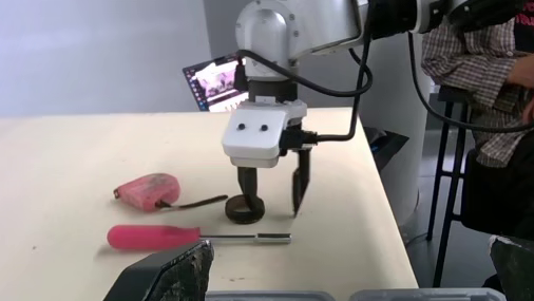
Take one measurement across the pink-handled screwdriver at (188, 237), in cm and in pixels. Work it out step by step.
Real size ≈ 17.5 cm
Edges: (107, 237), (290, 237)
Size in the image = 290 − 107 = 183 px
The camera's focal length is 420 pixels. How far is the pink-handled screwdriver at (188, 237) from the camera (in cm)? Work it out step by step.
Distance from the camera = focal length × real size ÷ size in the image = 420 × 17.5 ÷ 183 = 40.2 cm
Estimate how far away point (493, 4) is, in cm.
31.4
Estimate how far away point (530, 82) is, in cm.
84.4
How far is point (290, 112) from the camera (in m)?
0.368
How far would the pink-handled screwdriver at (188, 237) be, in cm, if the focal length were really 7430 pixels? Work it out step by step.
Distance from the camera = focal length × real size ÷ size in the image = 7430 × 17.5 ÷ 183 = 710.5 cm
